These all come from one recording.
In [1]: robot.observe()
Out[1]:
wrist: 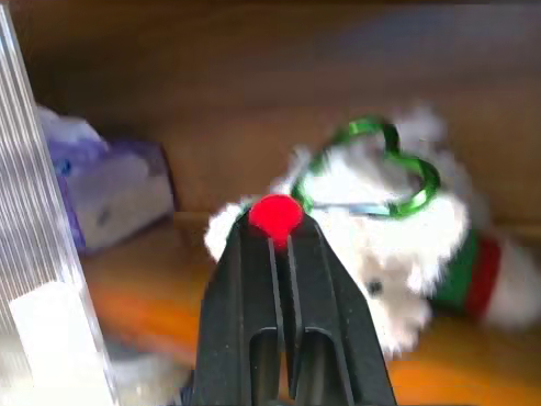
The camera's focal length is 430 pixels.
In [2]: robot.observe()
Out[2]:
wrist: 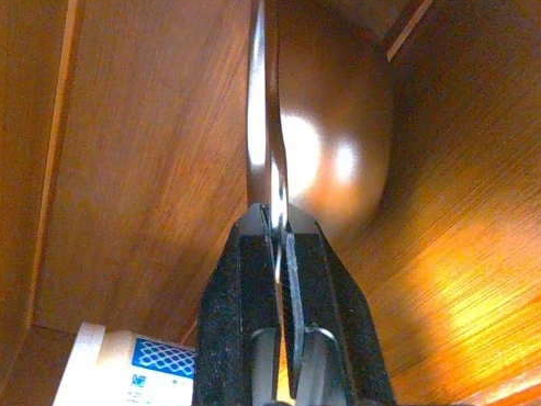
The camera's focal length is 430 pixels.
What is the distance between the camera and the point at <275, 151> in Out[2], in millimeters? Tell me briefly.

Somewhere near 99 millimeters.

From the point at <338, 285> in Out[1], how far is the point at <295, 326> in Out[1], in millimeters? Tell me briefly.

approx 12 millimeters

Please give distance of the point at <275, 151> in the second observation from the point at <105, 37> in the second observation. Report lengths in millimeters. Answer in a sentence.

My estimate is 197 millimeters.

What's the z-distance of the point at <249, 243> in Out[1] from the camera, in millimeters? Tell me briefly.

Somewhere near 87 millimeters.

